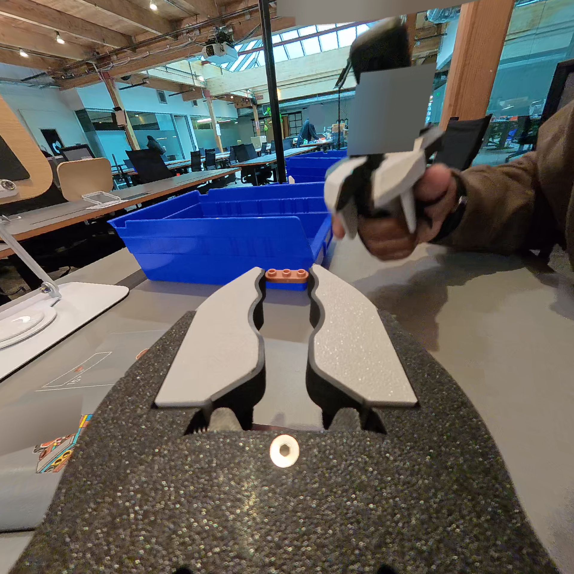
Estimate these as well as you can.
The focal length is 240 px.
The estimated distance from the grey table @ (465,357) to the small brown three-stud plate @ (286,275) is 18.3 cm.
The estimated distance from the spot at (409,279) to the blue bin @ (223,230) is 24.6 cm.
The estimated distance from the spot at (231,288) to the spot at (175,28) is 729.1 cm.
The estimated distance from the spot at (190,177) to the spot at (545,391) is 314.2 cm.
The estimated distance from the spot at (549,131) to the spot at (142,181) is 316.0 cm.
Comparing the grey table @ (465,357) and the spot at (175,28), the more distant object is the spot at (175,28).
